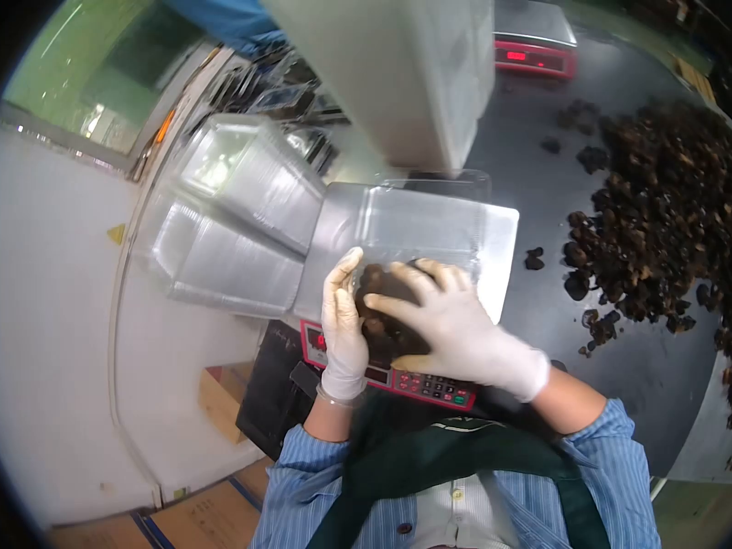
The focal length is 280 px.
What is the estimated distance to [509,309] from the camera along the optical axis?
40.0cm

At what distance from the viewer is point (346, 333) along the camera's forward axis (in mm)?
261

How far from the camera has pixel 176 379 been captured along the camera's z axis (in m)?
0.887

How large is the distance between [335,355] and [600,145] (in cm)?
55.8

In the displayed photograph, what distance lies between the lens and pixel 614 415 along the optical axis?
0.182 m

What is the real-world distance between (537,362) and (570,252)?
9.64 inches

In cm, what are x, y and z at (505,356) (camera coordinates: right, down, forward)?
(12.4, 7.4, 22.2)

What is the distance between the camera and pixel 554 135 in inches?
15.26

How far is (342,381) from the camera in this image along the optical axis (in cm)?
27.7

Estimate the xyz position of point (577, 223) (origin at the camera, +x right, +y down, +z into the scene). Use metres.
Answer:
(0.341, -0.087, 0.358)

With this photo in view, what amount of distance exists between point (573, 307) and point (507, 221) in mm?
190

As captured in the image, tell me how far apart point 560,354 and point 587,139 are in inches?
15.71

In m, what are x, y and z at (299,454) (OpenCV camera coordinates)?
(-0.088, 0.222, 0.293)

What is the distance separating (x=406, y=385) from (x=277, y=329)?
1.919 feet

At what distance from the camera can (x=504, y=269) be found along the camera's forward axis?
32.0cm

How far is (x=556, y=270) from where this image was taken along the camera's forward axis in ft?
1.226

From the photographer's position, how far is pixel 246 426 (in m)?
0.825

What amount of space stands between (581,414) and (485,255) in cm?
22.5
